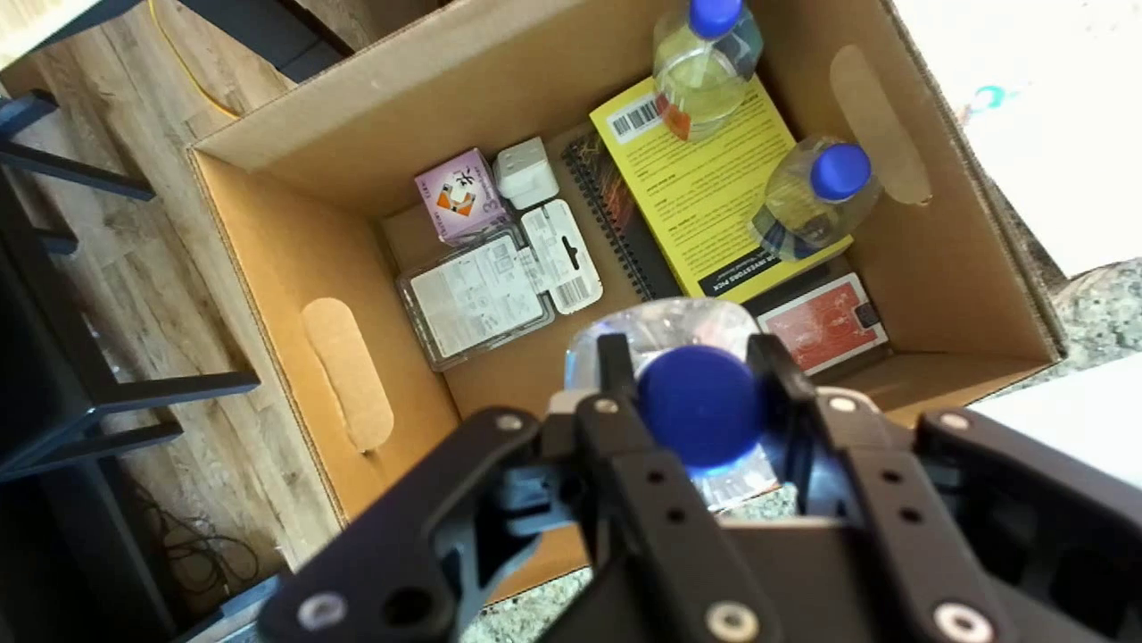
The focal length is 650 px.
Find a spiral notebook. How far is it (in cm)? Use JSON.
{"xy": [589, 159], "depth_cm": 59.9}
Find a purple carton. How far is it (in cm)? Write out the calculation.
Position in the image: (458, 190)
Edge pixels: (444, 162), (479, 233)
Size in pixels = √((479 − 444)² + (233 − 162)²) = 79 px
True size ≈ 6.6 cm
Depth = focal length × true size ÷ size in pixels = 650 × 6.6 ÷ 79 = 54.3 cm
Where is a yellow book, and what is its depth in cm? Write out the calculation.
Position in the image: (696, 181)
Edge pixels: (645, 218), (793, 139)
Size in pixels = √((793 − 645)² + (218 − 139)²) = 168 px
True size ≈ 13.9 cm
Depth = focal length × true size ÷ size in pixels = 650 × 13.9 ÷ 168 = 53.8 cm
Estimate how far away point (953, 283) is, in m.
0.40
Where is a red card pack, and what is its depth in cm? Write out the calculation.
Position in the image: (826, 327)
Edge pixels: (806, 294), (838, 363)
Size in pixels = √((838 − 806)² + (363 − 294)²) = 76 px
True size ≈ 6.5 cm
Depth = focal length × true size ÷ size in pixels = 650 × 6.5 ÷ 76 = 55.6 cm
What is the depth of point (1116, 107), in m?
0.51
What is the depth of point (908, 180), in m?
0.39
